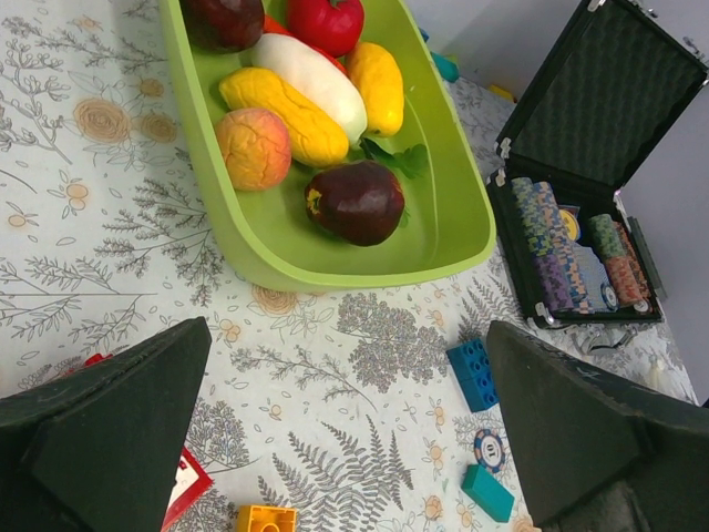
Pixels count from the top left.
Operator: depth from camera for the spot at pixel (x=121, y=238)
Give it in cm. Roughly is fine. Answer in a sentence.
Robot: I'd estimate 33 cm.
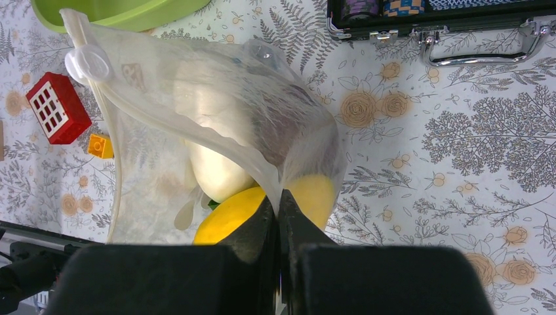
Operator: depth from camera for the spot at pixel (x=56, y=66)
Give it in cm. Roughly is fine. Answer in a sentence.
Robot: I'd estimate 48 cm.
